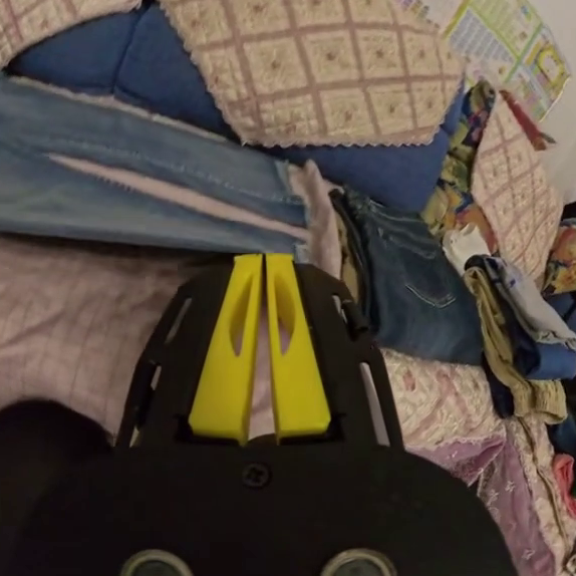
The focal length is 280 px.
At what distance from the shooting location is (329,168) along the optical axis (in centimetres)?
69.3

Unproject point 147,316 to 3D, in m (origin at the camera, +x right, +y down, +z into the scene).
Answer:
(-0.147, 0.032, 0.273)

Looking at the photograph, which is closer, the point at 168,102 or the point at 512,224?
the point at 168,102

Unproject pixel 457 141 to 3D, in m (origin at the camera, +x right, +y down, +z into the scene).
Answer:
(0.636, -0.520, 0.849)

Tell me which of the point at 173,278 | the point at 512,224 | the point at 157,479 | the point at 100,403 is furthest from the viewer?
the point at 512,224

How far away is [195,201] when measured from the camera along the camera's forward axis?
1.403 ft

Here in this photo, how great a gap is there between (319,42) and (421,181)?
0.523 meters

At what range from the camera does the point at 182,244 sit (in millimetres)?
353

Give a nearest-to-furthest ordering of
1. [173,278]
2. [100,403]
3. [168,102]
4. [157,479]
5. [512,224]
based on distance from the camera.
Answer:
[157,479] < [100,403] < [173,278] < [168,102] < [512,224]

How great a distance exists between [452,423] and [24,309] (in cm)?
65.4

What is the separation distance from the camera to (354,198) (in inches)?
23.04

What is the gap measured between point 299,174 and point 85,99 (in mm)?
579

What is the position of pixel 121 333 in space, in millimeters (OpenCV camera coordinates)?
(-163, 48, 249)

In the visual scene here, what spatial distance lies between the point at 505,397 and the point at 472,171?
75.8 centimetres

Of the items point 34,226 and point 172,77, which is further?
point 172,77

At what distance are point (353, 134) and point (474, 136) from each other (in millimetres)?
559

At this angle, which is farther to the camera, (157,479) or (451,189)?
(451,189)

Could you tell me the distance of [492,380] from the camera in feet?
1.773

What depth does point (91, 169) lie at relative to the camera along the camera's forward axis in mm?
344

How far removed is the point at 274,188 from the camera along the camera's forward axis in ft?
1.887

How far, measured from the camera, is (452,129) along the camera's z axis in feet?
2.581

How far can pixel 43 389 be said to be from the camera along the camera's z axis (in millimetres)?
191

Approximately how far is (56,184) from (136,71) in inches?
16.94
